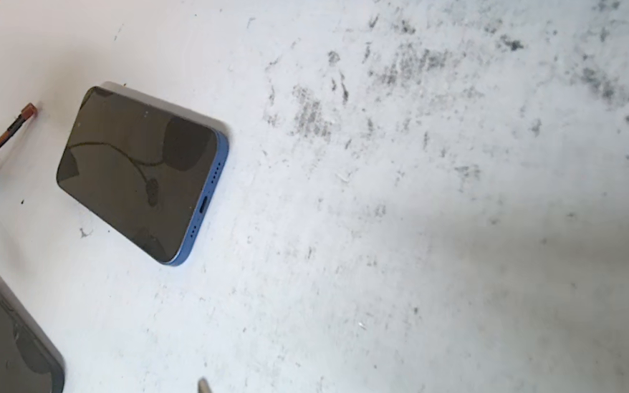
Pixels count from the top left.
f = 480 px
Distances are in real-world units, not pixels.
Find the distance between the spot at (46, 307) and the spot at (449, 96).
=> 26.4 cm
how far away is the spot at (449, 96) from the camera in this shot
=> Depth: 18.8 cm.
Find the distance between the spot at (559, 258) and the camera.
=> 16.0 cm or so.
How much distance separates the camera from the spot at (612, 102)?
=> Somewhere near 16.3 cm.
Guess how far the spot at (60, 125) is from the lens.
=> 33.6 cm or so.
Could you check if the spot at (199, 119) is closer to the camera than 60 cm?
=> Yes.
